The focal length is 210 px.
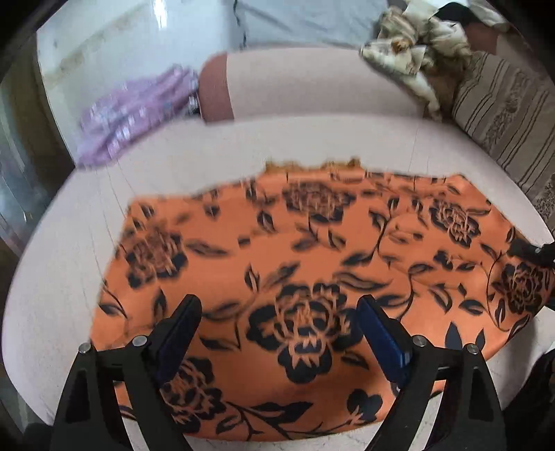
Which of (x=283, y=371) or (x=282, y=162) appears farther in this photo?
(x=282, y=162)

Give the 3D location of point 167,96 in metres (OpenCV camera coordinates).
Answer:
(-0.321, -0.415, 0.464)

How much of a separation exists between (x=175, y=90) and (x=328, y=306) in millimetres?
681

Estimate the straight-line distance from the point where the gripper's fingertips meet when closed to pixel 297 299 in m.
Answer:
0.025

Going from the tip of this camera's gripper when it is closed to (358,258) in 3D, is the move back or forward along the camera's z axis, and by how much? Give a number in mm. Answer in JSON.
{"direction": "forward", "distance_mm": 38}

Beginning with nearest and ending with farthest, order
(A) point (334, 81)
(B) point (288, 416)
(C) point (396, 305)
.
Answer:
(B) point (288, 416)
(C) point (396, 305)
(A) point (334, 81)

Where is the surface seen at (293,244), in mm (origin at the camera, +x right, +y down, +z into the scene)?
(15, 6, 185)

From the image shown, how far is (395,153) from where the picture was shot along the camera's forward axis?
33.1 centimetres

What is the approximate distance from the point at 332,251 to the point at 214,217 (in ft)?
0.406

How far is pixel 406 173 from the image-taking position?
0.262 metres

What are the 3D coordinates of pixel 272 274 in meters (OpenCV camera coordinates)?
(-0.003, 0.029, 0.165)

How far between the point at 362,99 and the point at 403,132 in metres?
0.178

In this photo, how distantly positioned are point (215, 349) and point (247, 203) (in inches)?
5.96

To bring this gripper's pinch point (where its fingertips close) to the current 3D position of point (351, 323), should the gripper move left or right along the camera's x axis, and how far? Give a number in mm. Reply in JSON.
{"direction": "right", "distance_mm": 51}

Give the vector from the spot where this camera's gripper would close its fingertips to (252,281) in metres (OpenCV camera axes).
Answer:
(-0.018, -0.001, 0.031)

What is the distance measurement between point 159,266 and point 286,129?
0.385 m

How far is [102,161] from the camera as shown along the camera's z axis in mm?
419

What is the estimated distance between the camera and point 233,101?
1.615ft

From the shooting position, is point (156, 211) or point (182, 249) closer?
point (182, 249)

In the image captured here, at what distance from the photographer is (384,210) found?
0.674 ft

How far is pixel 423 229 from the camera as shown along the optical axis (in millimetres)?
185

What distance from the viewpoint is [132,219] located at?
21.7cm

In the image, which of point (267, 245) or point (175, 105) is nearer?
point (267, 245)

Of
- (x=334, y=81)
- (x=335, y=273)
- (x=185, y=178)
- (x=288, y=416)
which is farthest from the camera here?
(x=334, y=81)

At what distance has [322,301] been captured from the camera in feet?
0.474

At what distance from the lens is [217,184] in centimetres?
29.3

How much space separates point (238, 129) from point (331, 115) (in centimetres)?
25.2
